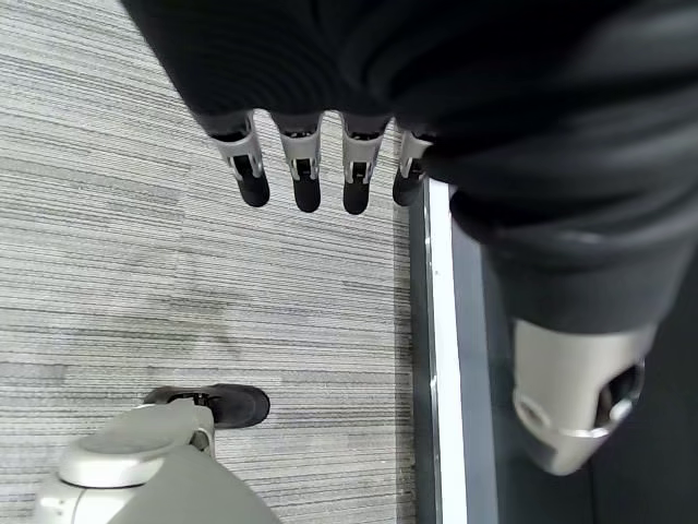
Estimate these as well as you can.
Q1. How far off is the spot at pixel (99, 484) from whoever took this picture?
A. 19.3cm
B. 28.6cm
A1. A. 19.3cm

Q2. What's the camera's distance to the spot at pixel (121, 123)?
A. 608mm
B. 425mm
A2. A. 608mm

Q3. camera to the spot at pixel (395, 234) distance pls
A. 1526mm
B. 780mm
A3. B. 780mm

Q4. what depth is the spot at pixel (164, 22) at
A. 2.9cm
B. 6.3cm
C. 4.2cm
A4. B. 6.3cm

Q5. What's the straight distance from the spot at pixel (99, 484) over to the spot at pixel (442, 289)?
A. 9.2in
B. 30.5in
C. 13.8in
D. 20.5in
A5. D. 20.5in

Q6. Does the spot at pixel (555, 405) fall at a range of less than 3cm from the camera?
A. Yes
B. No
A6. B. No

